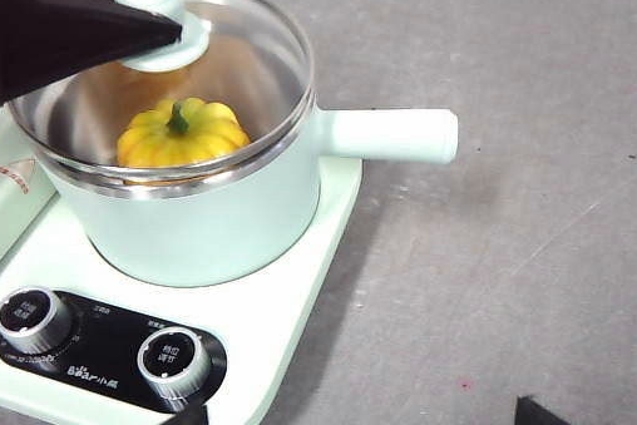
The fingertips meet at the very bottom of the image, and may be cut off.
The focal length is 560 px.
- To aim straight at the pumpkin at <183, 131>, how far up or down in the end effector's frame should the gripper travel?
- 3.4 cm up
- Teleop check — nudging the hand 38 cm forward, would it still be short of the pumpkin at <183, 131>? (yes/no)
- no
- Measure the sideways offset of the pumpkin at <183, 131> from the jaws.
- 10.5 cm to the left
